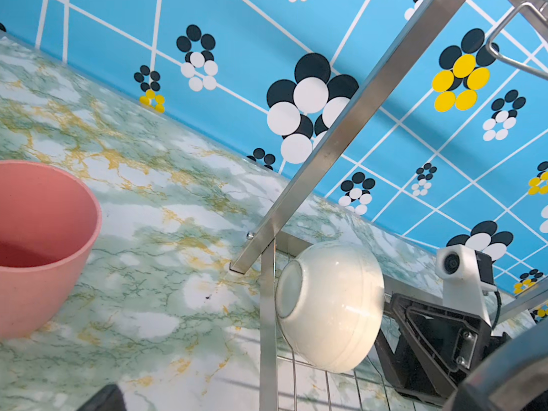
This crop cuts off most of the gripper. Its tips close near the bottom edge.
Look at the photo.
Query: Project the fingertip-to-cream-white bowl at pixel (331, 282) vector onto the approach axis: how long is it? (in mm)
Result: 182
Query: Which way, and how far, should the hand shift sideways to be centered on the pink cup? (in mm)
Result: 189 left
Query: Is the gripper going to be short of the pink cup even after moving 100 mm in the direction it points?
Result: yes
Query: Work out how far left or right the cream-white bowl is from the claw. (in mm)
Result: 46 right
